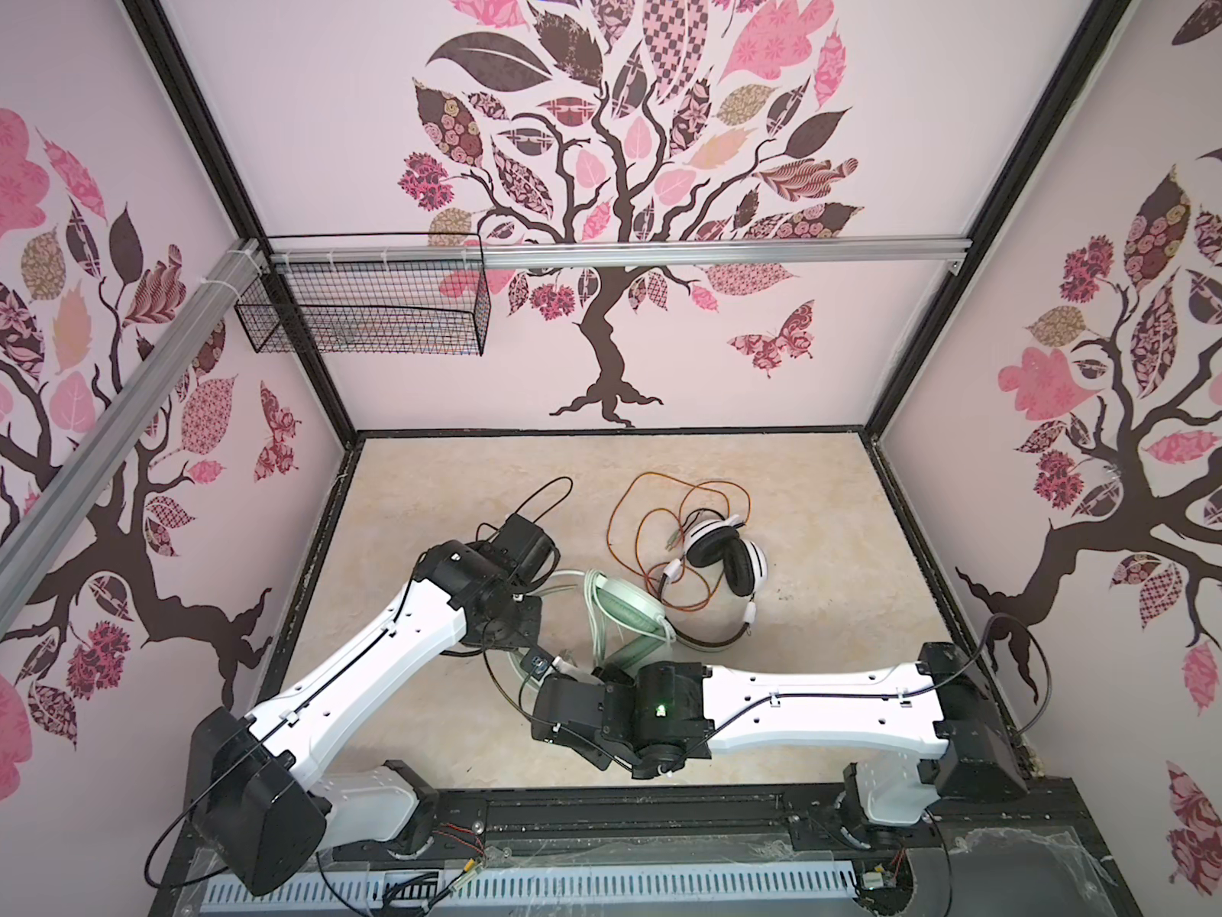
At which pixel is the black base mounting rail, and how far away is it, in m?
(567, 823), 0.772 m
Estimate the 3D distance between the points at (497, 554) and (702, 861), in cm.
51.0
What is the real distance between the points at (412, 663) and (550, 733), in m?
0.143
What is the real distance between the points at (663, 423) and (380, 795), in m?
0.903
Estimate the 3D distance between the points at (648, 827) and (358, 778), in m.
0.411
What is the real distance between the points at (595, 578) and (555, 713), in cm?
28.1
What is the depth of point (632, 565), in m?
1.020
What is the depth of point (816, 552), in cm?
104.4
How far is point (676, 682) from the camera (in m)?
0.488
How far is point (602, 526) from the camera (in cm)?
107.5
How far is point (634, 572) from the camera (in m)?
1.011
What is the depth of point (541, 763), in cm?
81.6
